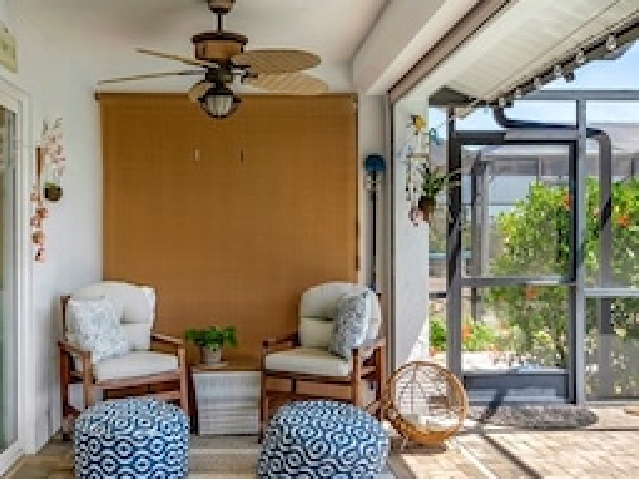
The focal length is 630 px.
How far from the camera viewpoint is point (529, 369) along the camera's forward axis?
5.25 m

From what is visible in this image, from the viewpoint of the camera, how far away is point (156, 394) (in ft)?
13.3

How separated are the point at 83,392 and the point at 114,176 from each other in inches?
72.1

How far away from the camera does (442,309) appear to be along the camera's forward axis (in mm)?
5185

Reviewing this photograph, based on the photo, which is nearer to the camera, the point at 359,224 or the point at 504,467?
the point at 504,467

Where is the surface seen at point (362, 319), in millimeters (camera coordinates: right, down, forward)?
(245, 526, 4197)

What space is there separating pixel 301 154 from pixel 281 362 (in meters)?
1.70

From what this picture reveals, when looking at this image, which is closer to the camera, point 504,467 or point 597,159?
point 504,467

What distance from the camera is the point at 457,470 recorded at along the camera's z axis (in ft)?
12.4

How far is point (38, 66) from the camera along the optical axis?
393 centimetres

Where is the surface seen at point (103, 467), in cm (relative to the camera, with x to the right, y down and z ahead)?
(-112, 117, 314)

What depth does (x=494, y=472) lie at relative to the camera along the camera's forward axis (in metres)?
3.78

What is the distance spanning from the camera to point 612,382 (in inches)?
212

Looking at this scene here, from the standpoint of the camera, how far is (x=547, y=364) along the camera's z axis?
530cm

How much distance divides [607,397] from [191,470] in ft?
11.5

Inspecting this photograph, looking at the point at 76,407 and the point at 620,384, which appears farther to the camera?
the point at 620,384

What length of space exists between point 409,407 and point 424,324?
0.68 meters

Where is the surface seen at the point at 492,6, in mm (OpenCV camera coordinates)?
(750, -1047, 2930)

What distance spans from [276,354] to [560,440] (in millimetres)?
1960

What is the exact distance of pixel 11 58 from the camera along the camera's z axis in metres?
3.40

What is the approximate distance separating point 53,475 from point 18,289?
3.60ft

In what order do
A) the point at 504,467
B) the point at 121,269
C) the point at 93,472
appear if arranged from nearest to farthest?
1. the point at 93,472
2. the point at 504,467
3. the point at 121,269

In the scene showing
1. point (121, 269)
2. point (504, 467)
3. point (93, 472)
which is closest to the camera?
point (93, 472)
